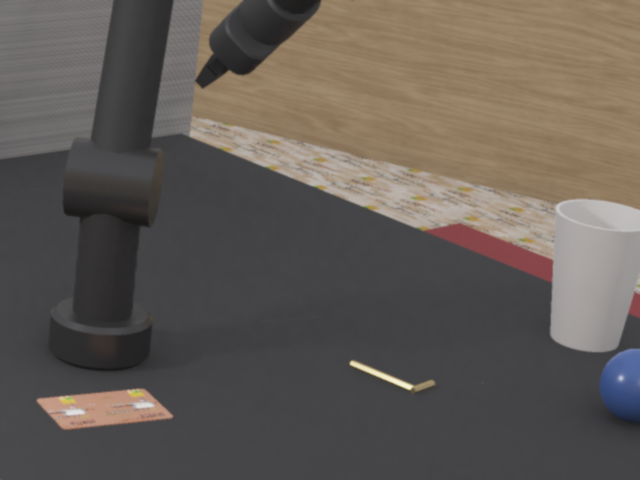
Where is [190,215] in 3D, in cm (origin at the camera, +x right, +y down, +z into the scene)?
(-12.2, -2.3, 195.7)

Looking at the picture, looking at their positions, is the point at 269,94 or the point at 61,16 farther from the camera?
the point at 269,94

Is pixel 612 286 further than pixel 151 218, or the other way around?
pixel 612 286

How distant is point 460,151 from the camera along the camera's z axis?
5304 millimetres

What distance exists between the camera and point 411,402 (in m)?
1.580

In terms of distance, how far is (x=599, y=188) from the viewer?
16.943 ft

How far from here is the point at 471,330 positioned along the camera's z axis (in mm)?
1747

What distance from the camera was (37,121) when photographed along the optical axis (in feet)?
6.815

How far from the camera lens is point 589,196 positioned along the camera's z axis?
16.997 feet

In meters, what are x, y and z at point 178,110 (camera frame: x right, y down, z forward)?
(-0.151, -0.138, 2.211)

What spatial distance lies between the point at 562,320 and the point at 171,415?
0.392 metres

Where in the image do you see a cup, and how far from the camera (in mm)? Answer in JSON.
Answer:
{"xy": [593, 272], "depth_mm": 1703}

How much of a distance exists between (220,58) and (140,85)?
0.433 m

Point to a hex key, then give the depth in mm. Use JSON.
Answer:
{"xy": [392, 379], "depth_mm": 1610}

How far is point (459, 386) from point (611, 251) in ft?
0.593

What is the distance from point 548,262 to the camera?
10.515 ft

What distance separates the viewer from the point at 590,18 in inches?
199.62

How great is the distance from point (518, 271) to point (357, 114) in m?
3.513

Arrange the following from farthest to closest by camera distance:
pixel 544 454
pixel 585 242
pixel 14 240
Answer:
pixel 14 240 → pixel 585 242 → pixel 544 454
